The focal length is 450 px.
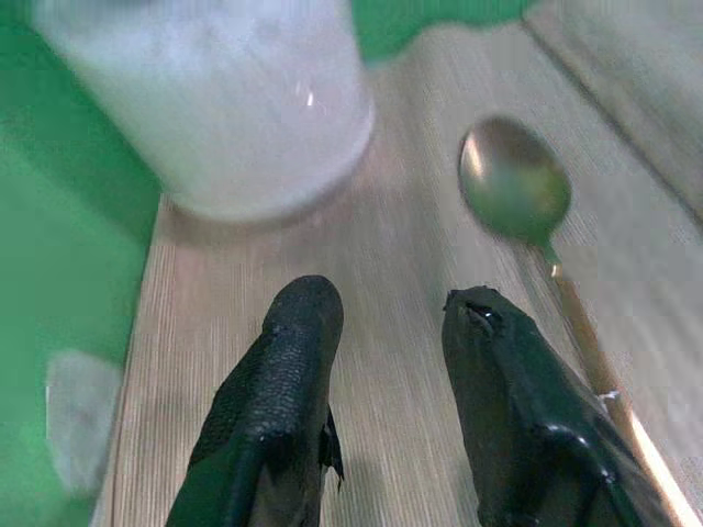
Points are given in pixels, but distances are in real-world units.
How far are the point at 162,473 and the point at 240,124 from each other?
13.7 cm

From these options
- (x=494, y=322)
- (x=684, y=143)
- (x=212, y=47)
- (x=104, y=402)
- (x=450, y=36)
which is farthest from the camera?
(x=450, y=36)

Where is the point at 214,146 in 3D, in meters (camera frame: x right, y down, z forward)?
(-0.051, -0.042, 0.161)

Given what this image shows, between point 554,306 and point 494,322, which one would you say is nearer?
point 494,322

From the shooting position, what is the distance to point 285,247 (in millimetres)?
214

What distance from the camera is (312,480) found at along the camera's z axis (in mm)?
70

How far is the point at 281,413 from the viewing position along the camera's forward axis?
61mm

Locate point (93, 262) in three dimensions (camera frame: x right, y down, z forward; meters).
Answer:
(-0.105, 0.000, 0.179)

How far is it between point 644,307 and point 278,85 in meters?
0.16

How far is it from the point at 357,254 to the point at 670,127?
0.502ft

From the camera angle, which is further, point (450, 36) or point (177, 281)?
point (450, 36)

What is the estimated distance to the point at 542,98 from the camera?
227mm

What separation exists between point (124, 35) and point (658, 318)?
0.20m

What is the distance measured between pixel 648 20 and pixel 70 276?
303 millimetres

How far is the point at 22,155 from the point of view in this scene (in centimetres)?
15.9

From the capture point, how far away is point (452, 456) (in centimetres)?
15.5

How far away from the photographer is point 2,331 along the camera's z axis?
141 millimetres

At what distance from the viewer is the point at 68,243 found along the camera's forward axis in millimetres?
170

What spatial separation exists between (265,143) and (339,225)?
6.1 cm

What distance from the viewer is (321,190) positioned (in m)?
0.20

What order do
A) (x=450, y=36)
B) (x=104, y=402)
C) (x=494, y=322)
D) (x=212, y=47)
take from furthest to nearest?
(x=450, y=36), (x=104, y=402), (x=212, y=47), (x=494, y=322)

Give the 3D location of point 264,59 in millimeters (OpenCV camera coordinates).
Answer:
(-30, -68, 149)

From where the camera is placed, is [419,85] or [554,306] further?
[419,85]
